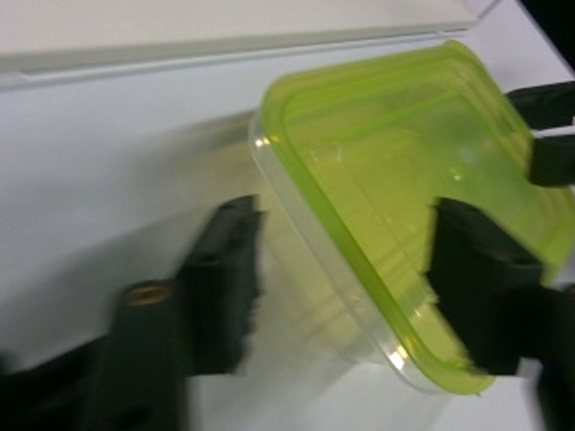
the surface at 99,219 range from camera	13.0 cm.
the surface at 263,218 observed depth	15.9 cm.
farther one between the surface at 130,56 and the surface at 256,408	The surface at 130,56.
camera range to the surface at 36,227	12.1 cm.
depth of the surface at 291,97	13.4 cm.
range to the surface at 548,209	18.1 cm.
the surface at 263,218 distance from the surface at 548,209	13.8 cm.
